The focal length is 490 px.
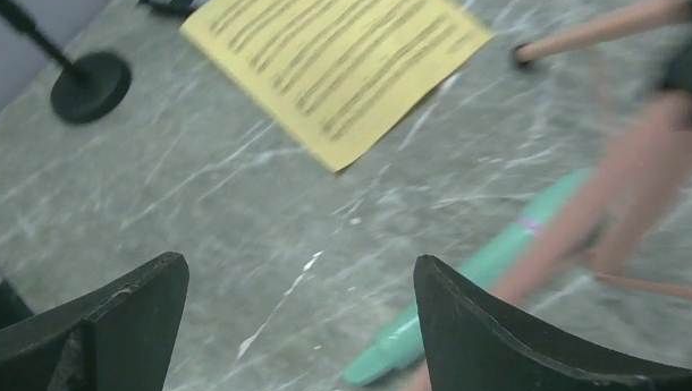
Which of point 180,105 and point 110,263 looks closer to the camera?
point 110,263

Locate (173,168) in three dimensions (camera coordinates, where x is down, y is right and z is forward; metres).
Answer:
(-0.029, -0.184, 0.511)

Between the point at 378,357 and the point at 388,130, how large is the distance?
0.697 feet

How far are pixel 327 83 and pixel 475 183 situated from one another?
7.11 inches

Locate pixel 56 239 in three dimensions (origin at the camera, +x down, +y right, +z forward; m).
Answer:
(0.047, -0.311, 0.506)

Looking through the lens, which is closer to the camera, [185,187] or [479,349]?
[479,349]

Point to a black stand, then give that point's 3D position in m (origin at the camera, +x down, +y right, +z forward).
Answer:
(90, 86), at (-0.133, -0.312, 0.582)

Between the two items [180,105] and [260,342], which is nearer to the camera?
[260,342]

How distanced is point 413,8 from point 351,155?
17.0 centimetres

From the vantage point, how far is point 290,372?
0.384 meters

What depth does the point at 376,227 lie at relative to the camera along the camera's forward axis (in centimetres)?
42.6

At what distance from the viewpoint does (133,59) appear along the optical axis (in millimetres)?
611

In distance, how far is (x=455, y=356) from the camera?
0.351 feet

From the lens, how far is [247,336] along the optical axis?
0.406m

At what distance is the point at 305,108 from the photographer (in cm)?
49.7

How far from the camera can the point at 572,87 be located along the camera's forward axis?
444mm

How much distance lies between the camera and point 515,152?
1.401 feet

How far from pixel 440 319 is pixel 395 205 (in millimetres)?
313
